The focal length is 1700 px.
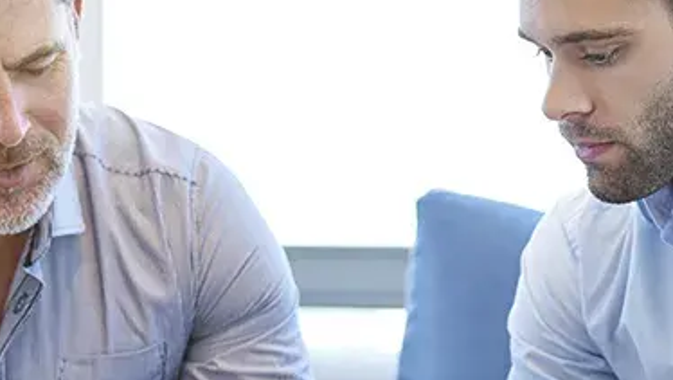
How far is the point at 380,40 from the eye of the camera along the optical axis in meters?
2.66

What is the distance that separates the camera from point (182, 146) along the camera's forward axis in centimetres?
185

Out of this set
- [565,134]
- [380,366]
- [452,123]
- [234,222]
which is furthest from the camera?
[452,123]

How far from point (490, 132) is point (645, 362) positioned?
107 centimetres

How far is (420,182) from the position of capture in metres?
2.66

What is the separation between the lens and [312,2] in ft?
8.85

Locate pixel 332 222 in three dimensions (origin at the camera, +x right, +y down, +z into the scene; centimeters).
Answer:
(-1, 5, 269)

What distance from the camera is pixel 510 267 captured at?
193 cm

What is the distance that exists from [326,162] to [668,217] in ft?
3.90

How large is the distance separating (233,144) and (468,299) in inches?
35.0

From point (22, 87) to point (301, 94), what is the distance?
3.63 ft

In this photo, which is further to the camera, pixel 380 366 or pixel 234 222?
pixel 380 366

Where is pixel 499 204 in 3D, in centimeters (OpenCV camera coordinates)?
(19, 2, 198)

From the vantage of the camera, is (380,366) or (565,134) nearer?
(565,134)

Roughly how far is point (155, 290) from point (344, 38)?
1006mm

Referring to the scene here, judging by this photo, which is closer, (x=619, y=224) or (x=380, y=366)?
(x=619, y=224)

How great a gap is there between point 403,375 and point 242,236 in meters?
0.28

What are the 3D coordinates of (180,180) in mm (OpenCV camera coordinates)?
(-165, -10, 1811)

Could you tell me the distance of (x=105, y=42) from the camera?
109 inches

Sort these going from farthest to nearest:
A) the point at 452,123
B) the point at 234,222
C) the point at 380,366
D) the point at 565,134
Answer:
the point at 452,123
the point at 380,366
the point at 234,222
the point at 565,134

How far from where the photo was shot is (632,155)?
4.89ft

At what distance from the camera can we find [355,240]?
8.80 ft

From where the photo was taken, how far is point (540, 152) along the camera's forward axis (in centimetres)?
262
